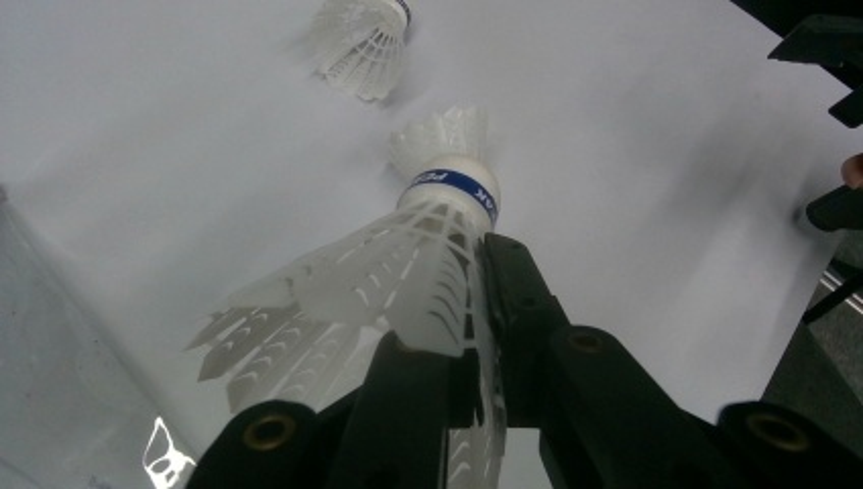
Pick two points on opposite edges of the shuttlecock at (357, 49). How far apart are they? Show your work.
Physical size ≈ 5.8 cm
Edge pixels: (316, 49), (401, 49)
Size in pixels = 401 - 316 = 85 px
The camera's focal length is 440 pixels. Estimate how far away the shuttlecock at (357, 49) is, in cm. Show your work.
Depth = focal length × physical size / size in pixels = 440 × 5.8 / 85 = 30.0 cm
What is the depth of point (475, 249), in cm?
10.4
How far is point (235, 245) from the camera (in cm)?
24.2
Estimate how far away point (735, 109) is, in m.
0.348
